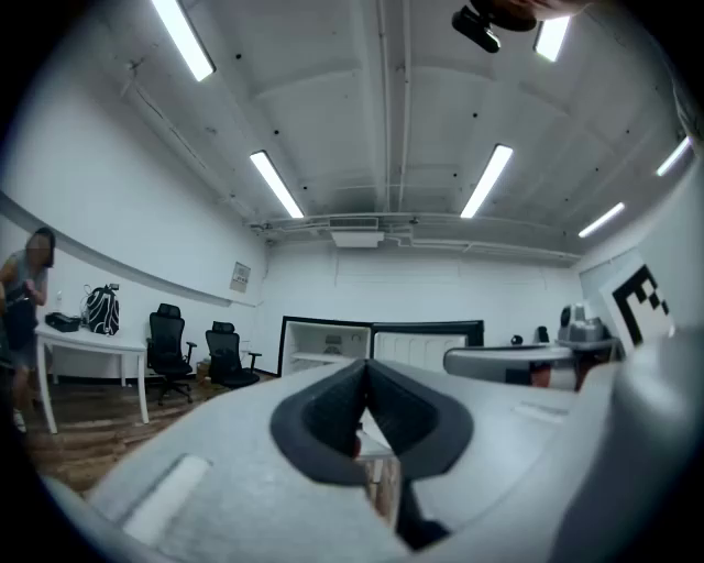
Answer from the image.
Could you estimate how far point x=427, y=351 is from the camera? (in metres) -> around 0.45 m
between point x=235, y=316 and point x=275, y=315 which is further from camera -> point x=275, y=315
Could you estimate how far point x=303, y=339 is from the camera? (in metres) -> around 0.86 m
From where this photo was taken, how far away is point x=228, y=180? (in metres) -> around 1.97 m
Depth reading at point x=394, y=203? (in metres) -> around 2.91 m
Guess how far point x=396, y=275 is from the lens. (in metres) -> around 3.28 m
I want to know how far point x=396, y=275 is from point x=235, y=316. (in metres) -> around 3.34 m
